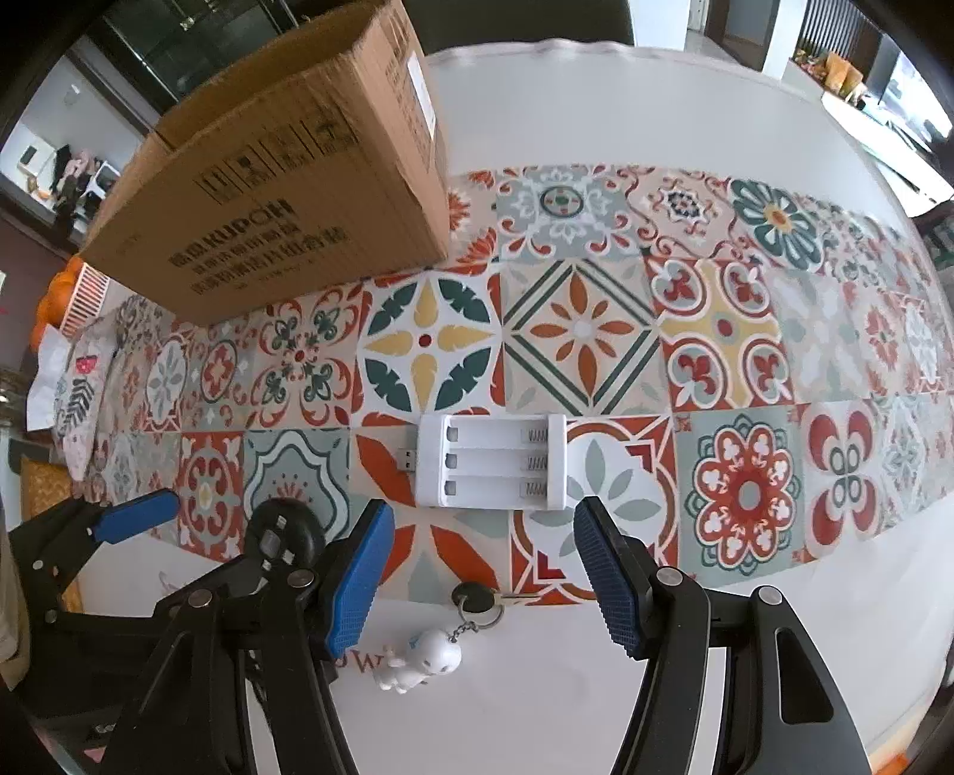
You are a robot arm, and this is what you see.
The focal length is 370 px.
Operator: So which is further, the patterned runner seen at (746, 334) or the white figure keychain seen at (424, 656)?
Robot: patterned runner
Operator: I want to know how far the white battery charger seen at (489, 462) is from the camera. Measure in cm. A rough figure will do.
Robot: 18
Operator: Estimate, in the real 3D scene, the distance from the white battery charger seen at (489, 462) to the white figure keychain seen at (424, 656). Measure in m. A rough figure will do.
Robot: 0.10
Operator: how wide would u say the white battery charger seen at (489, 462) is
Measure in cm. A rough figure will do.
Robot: 5
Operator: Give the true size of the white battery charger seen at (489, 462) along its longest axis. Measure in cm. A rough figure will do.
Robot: 7
